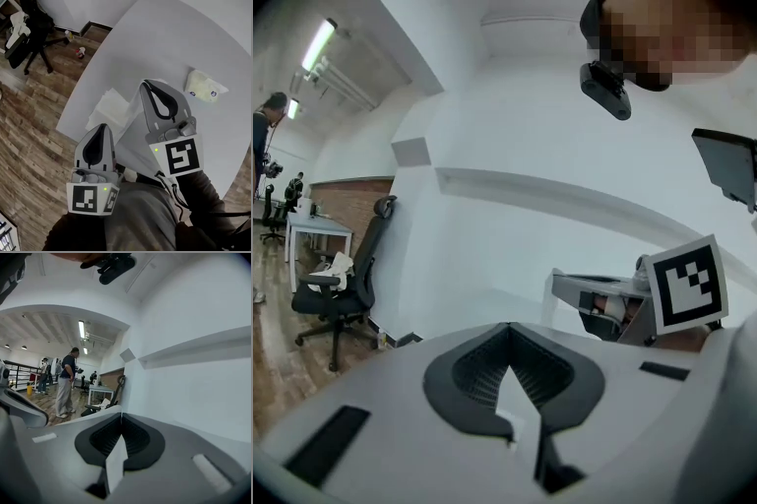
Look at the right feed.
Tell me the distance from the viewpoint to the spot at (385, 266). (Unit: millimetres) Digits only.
983

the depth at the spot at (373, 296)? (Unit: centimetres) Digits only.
88.5

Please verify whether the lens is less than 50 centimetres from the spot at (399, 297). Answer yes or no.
No

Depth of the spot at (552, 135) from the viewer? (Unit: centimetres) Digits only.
78.5

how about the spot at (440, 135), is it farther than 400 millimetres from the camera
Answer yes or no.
Yes

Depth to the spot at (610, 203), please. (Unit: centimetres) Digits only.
78.9

